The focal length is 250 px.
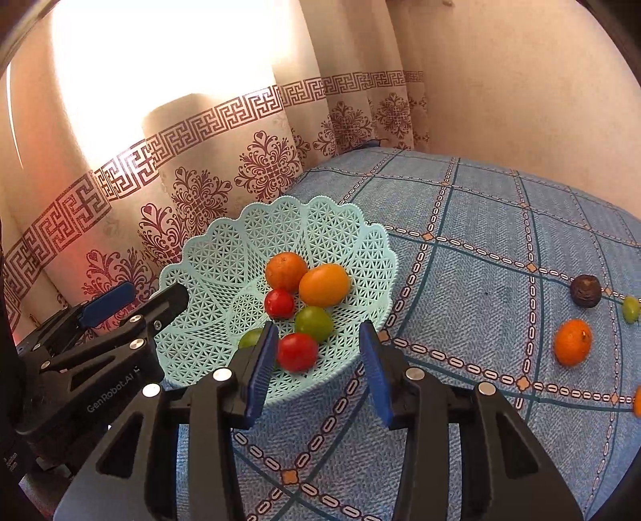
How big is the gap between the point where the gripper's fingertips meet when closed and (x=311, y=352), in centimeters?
4.1

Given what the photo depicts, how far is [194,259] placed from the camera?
0.786 feet

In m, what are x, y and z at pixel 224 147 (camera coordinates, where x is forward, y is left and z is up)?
(0.357, 0.155, 0.194)

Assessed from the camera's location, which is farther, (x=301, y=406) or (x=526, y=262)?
(x=526, y=262)

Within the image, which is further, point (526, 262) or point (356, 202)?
point (356, 202)

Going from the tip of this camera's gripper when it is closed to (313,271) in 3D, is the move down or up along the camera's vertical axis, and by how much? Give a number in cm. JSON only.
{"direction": "up", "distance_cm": 3.0}

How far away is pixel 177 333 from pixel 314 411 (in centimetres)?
13.3

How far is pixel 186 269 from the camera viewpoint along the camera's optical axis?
0.231 meters

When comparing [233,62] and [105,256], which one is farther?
[233,62]

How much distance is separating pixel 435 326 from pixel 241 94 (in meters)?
0.398

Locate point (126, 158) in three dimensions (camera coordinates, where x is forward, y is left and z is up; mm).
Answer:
(184, 201, 111)

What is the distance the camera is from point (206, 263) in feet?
0.818

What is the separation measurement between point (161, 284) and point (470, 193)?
15.47 inches

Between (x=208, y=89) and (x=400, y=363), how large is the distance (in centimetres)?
42.7

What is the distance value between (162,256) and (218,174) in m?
0.189

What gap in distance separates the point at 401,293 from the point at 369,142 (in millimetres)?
439

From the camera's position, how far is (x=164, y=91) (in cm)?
24.9

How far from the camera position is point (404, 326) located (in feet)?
0.608

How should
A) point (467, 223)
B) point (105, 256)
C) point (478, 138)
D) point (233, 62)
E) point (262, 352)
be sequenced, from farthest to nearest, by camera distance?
1. point (478, 138)
2. point (233, 62)
3. point (467, 223)
4. point (105, 256)
5. point (262, 352)

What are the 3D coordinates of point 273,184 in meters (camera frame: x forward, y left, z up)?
(0.409, 0.077, 0.139)

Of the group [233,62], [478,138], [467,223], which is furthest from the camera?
[478,138]

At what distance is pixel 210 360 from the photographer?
0.180 meters

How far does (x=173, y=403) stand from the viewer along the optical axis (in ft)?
0.208

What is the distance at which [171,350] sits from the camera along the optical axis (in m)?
0.167

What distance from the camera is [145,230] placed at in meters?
0.241

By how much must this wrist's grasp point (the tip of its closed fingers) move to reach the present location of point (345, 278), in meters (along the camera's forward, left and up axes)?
(0.073, -0.021, 0.025)

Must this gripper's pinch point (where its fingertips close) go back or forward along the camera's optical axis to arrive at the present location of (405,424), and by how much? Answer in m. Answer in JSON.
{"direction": "back", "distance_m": 0.067}
